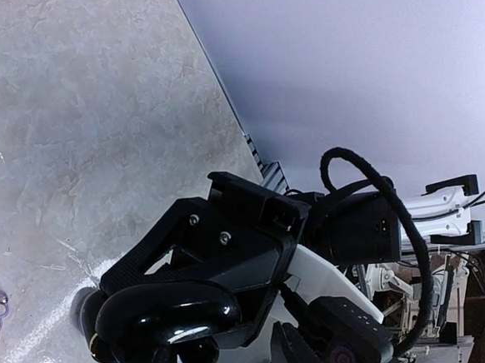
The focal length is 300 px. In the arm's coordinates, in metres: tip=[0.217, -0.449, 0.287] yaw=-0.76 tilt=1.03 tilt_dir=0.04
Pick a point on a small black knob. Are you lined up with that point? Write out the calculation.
Small black knob: pixel (193, 355)
Going straight down, the gripper lands at: (221, 336)
Error right in the image ≈ -0.006 m
Error up in the image ≈ -0.008 m
Image right, in the arm's axes = (cos(yaw), sin(yaw)) = (cos(-0.76), sin(-0.76)) = (0.725, -0.689)
Image up, in the arm's axes = (-sin(yaw), cos(yaw)) = (0.689, 0.725)
Move = error right × image right + error up × image up = -0.006 × (0.725, -0.689) + (-0.008) × (0.689, 0.725) = (-0.010, -0.002) m
Target = tip + move = (0.217, -0.449) + (-0.010, -0.002) = (0.207, -0.451) m
Distance to move = √((-0.010)² + (-0.002)²) = 0.010 m
Lined up (within 0.02 m)? 0.010 < 0.02, so yes
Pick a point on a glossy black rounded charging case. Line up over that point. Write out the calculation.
Glossy black rounded charging case: pixel (168, 317)
Going straight down, the gripper lands at: (221, 336)
Error right in the image ≈ -0.021 m
Error up in the image ≈ 0.010 m
Image right, in the arm's axes = (cos(yaw), sin(yaw)) = (cos(-0.76), sin(-0.76)) = (0.725, -0.689)
Image up, in the arm's axes = (-sin(yaw), cos(yaw)) = (0.689, 0.725)
Move = error right × image right + error up × image up = -0.021 × (0.725, -0.689) + 0.010 × (0.689, 0.725) = (-0.008, 0.022) m
Target = tip + move = (0.217, -0.449) + (-0.008, 0.022) = (0.209, -0.427) m
Distance to move = √((-0.008)² + 0.022²) = 0.023 m
Lined up before moving (within 0.02 m)? 0.023 ≥ 0.02, so no
